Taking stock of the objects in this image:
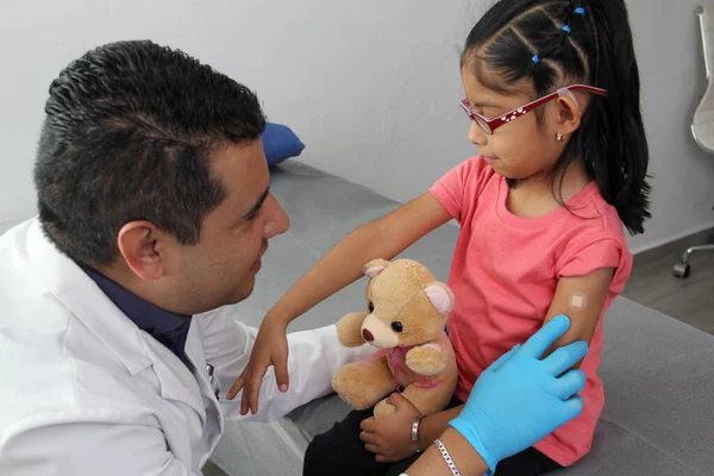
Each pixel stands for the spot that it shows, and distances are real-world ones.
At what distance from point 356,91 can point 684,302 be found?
1.75m

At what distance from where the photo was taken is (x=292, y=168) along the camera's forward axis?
213 centimetres

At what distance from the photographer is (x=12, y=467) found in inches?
25.8

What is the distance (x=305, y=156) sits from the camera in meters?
2.29

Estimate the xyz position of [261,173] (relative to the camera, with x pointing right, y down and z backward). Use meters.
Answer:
(-0.13, -0.09, -0.83)

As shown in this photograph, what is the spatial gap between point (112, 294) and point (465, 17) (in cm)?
193

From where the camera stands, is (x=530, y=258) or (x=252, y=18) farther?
(x=252, y=18)

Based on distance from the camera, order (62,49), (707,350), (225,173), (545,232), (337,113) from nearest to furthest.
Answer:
1. (225,173)
2. (545,232)
3. (707,350)
4. (62,49)
5. (337,113)

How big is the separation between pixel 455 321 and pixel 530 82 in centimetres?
42

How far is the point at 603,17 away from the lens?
872mm

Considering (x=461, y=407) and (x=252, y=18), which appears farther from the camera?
(x=252, y=18)

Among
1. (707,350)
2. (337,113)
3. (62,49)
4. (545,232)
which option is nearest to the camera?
(545,232)

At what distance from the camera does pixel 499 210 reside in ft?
3.32

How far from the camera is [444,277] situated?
151 cm

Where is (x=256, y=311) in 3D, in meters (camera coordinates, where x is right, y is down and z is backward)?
(-0.24, 0.17, -1.46)

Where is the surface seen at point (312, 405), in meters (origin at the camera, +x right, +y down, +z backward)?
(-0.09, 0.33, -1.20)

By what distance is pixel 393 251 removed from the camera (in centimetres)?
114

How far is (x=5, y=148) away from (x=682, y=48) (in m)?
2.83

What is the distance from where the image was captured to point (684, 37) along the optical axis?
9.36ft

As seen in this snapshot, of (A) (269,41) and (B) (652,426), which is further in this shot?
(A) (269,41)

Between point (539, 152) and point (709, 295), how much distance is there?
91.1 inches

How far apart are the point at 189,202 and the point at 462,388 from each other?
1.86 ft

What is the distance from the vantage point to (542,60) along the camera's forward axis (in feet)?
2.84
